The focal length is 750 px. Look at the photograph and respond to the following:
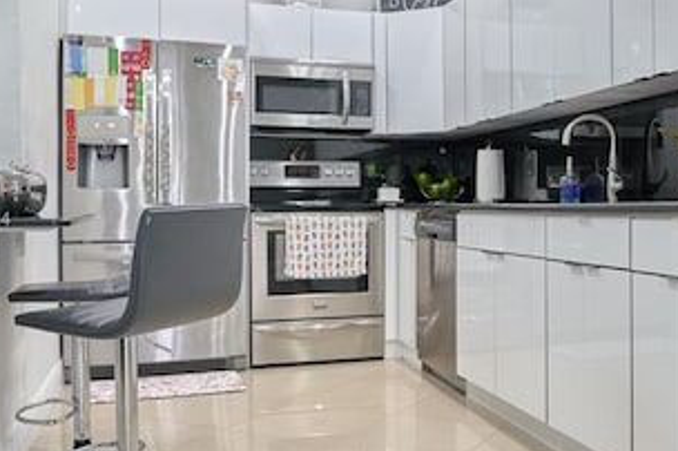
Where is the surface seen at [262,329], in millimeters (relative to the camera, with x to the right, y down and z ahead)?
(-425, 598, 4438)

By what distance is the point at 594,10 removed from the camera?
288 centimetres

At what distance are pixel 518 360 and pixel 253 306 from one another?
1.95 meters

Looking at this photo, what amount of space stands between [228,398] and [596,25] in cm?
244

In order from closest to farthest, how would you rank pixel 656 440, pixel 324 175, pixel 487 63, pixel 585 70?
pixel 656 440
pixel 585 70
pixel 487 63
pixel 324 175

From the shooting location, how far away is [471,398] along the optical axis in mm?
3496

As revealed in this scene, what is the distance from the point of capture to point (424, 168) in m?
5.12

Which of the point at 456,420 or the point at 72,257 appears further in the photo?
the point at 72,257

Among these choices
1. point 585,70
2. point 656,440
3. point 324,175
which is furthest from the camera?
point 324,175

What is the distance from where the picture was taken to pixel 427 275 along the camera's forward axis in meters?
4.00

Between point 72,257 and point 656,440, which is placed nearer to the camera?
point 656,440

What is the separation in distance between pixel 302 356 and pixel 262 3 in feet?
7.77

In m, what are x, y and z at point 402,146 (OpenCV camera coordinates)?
(0.45, -0.54, 5.11)

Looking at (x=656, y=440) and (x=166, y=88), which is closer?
(x=656, y=440)

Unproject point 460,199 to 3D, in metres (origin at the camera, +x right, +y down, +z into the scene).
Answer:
(0.82, -0.17, 4.94)

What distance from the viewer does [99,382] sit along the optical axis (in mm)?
4309

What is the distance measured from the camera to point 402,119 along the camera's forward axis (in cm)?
477

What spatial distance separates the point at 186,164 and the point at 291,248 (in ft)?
2.44

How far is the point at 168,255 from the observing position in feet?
6.41

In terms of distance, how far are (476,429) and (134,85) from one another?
2586 millimetres

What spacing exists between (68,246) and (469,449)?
8.03 feet

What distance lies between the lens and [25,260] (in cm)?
322

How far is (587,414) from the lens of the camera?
239 centimetres
